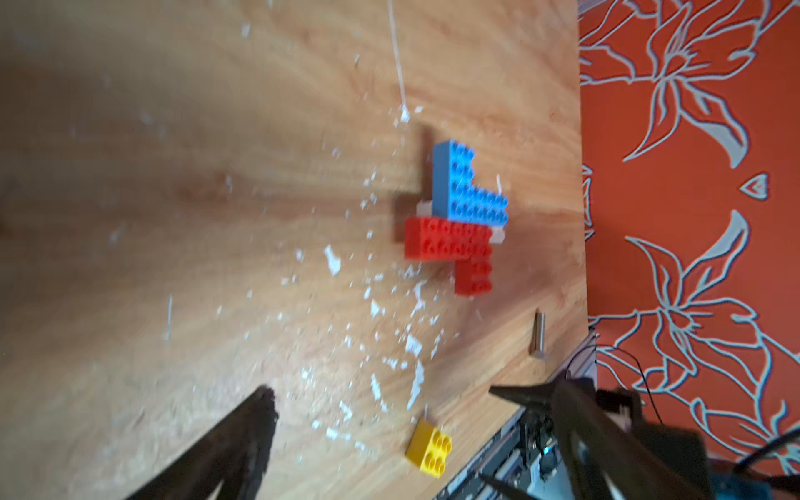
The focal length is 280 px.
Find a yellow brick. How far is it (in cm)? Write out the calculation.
Pixel: (429, 448)
Edge pixels: (410, 440), (446, 456)
Apparent size = sqrt((446 - 410)^2 + (456 - 440)^2) = 39 px
Physical size ≈ 3.5 cm
Depth = focal length * physical size / apparent size = 280 * 3.5 / 39 = 25.1 cm
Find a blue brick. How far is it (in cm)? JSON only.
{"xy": [462, 202], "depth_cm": 24.2}
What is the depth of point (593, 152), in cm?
64.8
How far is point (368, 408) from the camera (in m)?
0.22
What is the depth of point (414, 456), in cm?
24.0
